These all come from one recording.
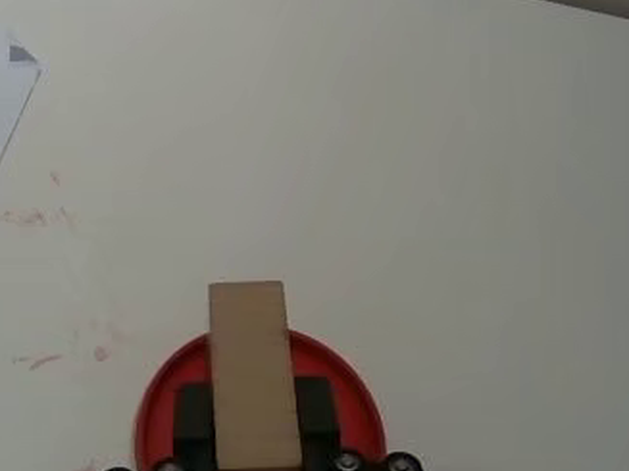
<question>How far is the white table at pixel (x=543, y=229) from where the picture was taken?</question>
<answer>10.7 in</answer>
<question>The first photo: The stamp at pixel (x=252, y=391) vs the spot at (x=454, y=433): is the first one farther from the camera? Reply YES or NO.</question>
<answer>NO</answer>
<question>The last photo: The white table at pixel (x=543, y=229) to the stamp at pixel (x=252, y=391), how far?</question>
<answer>5.9 in</answer>
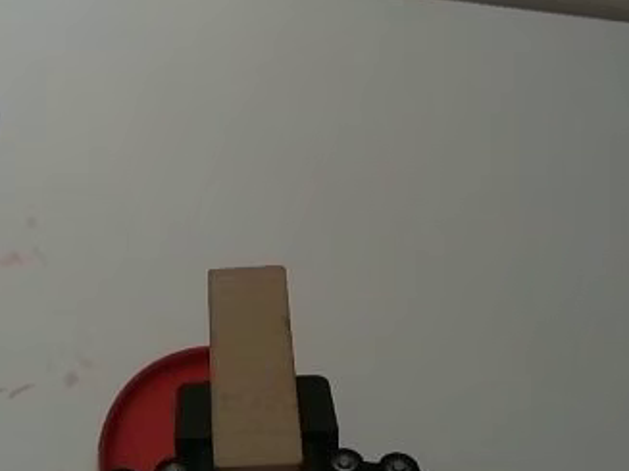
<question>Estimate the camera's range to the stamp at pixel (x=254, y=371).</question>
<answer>6.4 in</answer>
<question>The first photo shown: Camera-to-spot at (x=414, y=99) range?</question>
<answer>11.6 in</answer>
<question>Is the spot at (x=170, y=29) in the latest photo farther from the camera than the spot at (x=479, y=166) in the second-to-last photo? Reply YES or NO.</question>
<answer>YES</answer>
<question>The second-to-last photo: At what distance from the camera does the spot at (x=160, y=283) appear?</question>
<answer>8.9 in</answer>
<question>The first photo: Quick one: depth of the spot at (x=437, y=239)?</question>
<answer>10.2 in</answer>
